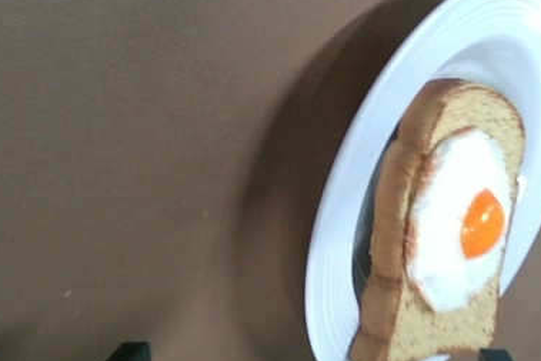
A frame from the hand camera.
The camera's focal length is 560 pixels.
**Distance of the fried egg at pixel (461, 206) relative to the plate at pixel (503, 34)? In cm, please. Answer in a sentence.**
The segment joining the plate at pixel (503, 34) and the fried egg at pixel (461, 206) has a length of 8cm.

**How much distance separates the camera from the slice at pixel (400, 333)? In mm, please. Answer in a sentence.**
The slice at pixel (400, 333) is at a depth of 247mm.

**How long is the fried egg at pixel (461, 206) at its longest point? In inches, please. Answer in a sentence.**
The true length of the fried egg at pixel (461, 206), not its pixel size, is 4in.

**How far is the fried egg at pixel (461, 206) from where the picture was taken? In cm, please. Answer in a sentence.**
The depth of the fried egg at pixel (461, 206) is 25cm.

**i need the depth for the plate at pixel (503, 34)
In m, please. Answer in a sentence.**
Relative to the camera, the plate at pixel (503, 34) sits at a depth of 0.25m.

